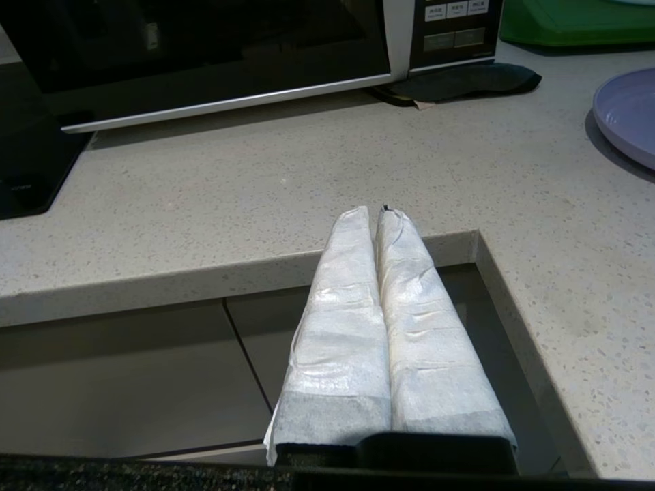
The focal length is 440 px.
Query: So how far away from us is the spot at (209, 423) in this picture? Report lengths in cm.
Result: around 53.7 cm
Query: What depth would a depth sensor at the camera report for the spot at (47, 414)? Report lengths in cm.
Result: around 50.0 cm
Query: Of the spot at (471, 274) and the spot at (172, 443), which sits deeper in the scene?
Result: the spot at (172, 443)
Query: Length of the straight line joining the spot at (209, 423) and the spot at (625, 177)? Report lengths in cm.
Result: around 51.1 cm
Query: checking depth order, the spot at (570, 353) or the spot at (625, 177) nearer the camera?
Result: the spot at (570, 353)
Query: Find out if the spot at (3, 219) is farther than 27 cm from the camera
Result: yes
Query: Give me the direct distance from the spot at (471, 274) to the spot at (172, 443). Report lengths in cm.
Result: around 44.6 cm
